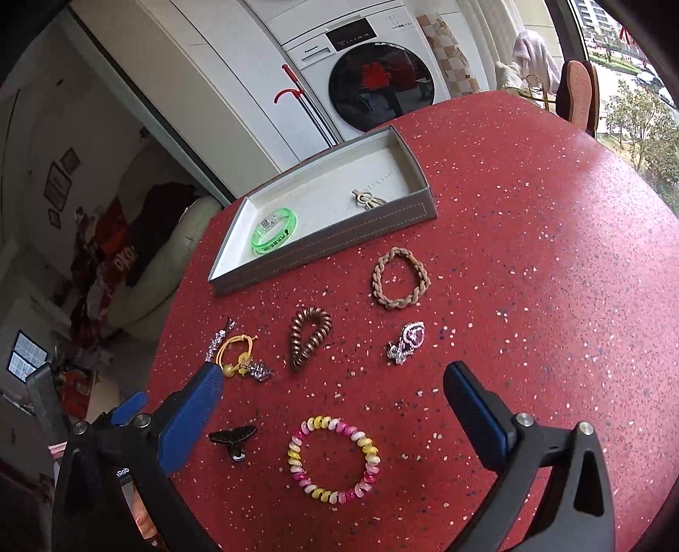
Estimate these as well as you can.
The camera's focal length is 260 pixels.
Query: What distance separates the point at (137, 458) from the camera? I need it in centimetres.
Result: 4.5 cm.
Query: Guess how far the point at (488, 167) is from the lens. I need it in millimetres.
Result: Around 238 mm.
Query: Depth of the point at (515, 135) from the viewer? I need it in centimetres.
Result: Close to 24.3 cm.
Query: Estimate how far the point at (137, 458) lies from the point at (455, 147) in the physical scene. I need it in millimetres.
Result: I get 408 mm.
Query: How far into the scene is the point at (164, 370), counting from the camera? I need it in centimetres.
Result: Its depth is about 34.0 cm.
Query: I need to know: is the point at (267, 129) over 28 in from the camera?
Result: yes
